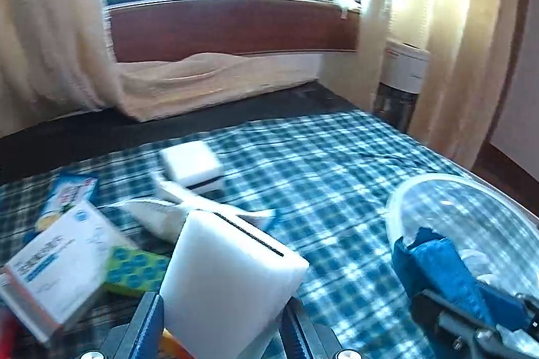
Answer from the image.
**Splitting the photo down the middle, which half would be safe to throw away if the green studded brick @ [135, 272] is needed, left or right? Answer in JSON.**
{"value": "right"}

**If the smooth white foam block @ [231, 278] is nudged a bit to the right in the camera view, does the horizontal gap between it and the green studded brick @ [135, 272] shrink? Answer in JSON.**
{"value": "no"}

**If the camera's far clipping plane were pulled steadily inward, which of the smooth white foam block @ [231, 278] or the green studded brick @ [135, 272] would get clipped first? Answer in JSON.**
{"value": "the green studded brick"}

